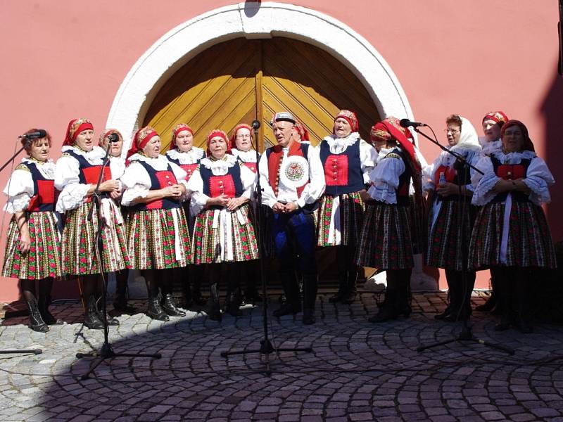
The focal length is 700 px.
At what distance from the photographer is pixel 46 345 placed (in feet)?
18.7

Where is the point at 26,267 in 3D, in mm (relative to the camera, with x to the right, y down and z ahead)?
(-2258, 501, 6188)

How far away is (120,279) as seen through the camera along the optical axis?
271 inches

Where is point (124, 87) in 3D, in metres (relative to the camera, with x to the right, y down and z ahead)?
(-1.70, -1.34, 7.57)

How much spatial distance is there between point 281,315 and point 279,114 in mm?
1808

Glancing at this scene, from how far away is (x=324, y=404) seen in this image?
401cm

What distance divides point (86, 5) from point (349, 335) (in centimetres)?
467

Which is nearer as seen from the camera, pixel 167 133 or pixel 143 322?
pixel 143 322

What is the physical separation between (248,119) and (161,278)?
7.26 ft

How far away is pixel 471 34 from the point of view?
7320mm

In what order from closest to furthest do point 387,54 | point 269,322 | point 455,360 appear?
1. point 455,360
2. point 269,322
3. point 387,54

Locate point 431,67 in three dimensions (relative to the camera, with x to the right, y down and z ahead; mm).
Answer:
(1584, -1517, 7367)

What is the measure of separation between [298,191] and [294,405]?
7.99 ft

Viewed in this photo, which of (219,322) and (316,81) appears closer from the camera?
(219,322)

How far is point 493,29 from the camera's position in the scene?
7301mm

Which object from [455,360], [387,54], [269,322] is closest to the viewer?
[455,360]

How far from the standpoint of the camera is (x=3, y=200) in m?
7.62

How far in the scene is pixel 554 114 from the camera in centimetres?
723

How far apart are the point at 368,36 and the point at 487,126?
6.06 feet

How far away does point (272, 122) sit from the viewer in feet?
20.3

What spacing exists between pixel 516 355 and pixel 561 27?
2.24 meters

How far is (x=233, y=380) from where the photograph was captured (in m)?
4.51

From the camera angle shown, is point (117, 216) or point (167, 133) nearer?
point (117, 216)
